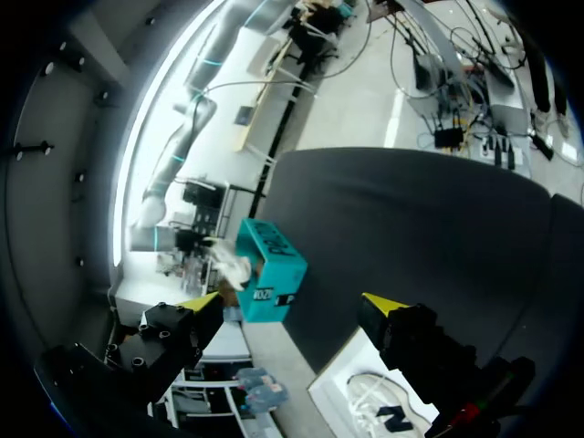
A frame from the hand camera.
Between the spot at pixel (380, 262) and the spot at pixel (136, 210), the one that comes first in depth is the spot at pixel (380, 262).
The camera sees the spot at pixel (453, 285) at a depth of 25.1 cm.
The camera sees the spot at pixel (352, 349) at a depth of 34.7 cm.
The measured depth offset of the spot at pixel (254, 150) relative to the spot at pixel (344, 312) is 216.7 cm.
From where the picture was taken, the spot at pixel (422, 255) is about 32.7 cm away.
